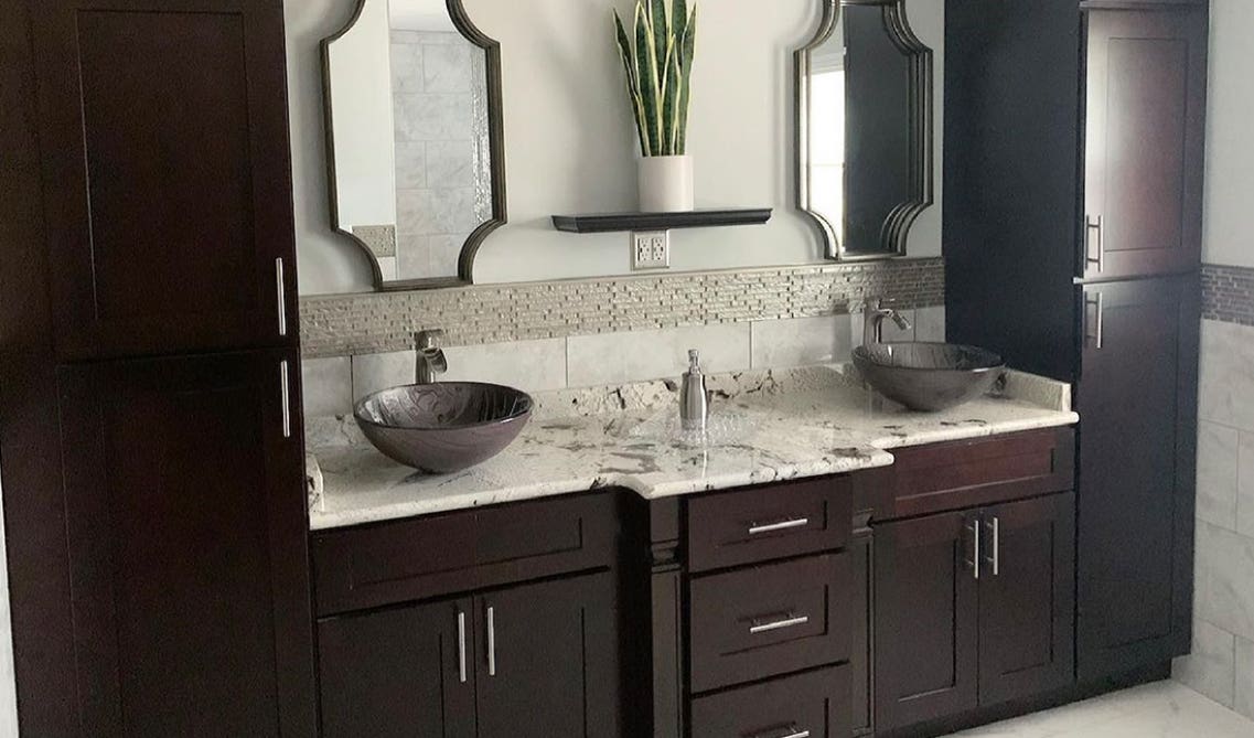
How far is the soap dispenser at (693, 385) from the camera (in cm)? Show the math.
Edge pixels: (693, 348), (693, 431)
True size: about 19.8 cm
Size in the image = 431 - 348 = 83 px
Focal length: about 1330 px
Depth = focal length * true size / size in the image = 1330 * 19.8 / 83 = 317.3 cm
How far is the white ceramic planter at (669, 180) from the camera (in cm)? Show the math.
Edge pixels: (665, 156), (665, 213)
True size: about 13.9 cm
Size in the image = 213 - 156 = 57 px
Depth = focal length * true size / size in the image = 1330 * 13.9 / 57 = 324.3 cm
